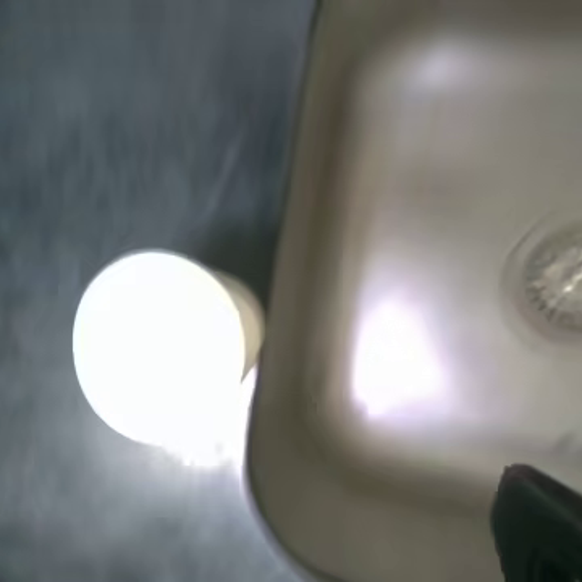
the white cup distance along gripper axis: 9.3 centimeters.
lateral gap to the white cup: 2.9 centimeters left.
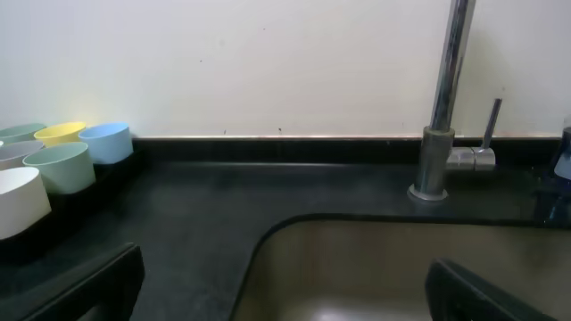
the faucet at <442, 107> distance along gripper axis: 27.1 centimeters.
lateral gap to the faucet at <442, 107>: 18.3 centimeters right.
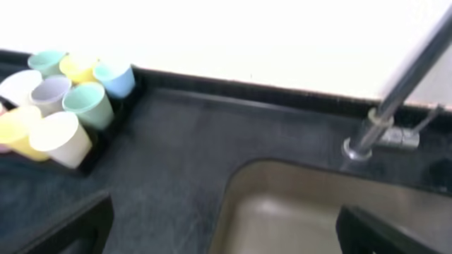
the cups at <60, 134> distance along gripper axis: 25.5 centimeters.
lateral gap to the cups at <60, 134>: 27.7 centimeters left.
